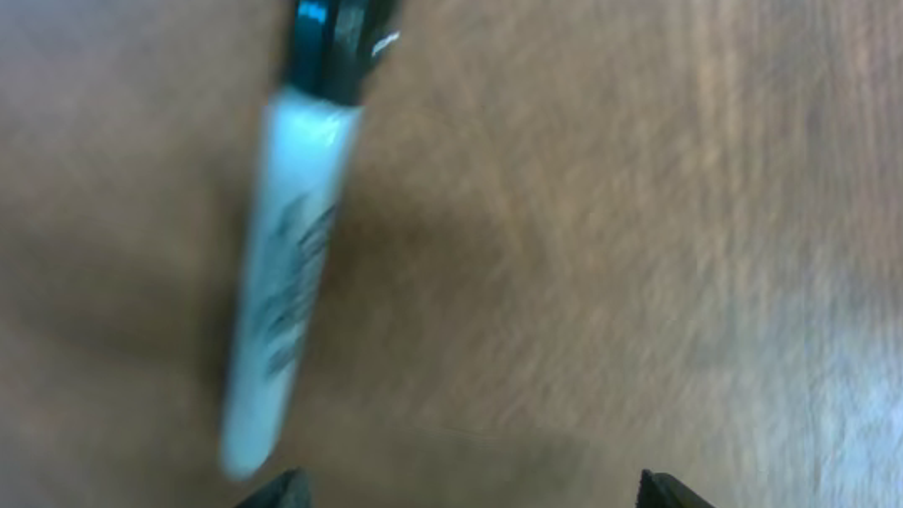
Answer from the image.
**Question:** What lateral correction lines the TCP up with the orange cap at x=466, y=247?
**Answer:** I don't see any orange cap in this image.

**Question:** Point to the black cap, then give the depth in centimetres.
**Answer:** x=330, y=49, 8.2 centimetres

